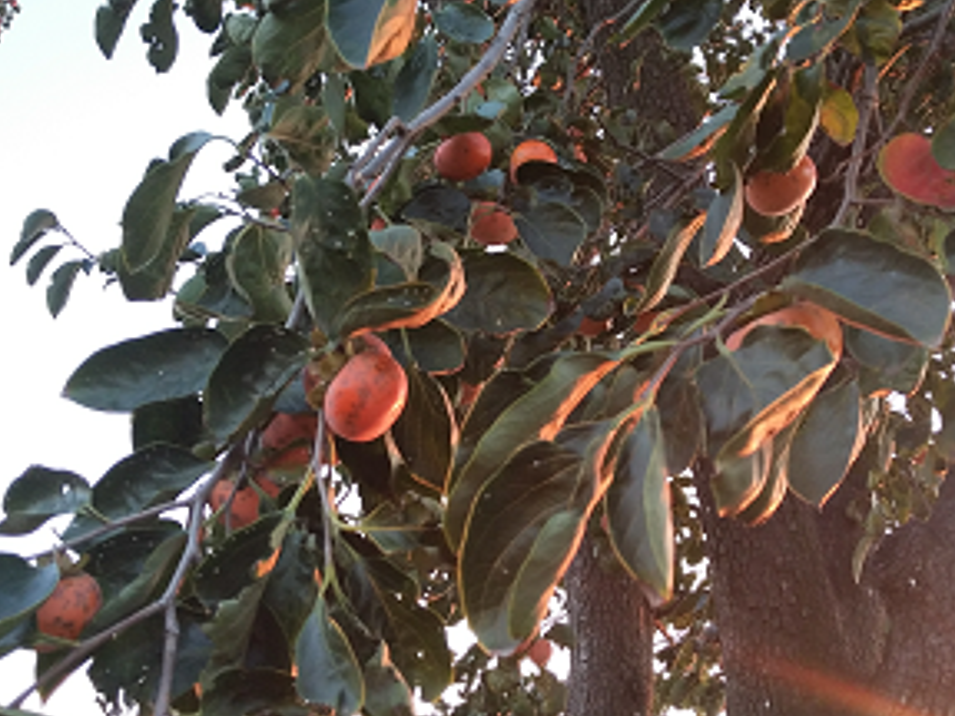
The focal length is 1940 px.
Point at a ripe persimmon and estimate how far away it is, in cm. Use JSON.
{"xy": [366, 392], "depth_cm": 106.8}
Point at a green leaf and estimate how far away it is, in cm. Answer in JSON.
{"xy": [528, 532], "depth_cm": 106.8}
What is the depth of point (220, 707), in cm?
105.4
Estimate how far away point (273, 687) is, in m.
1.072
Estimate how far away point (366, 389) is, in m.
1.069
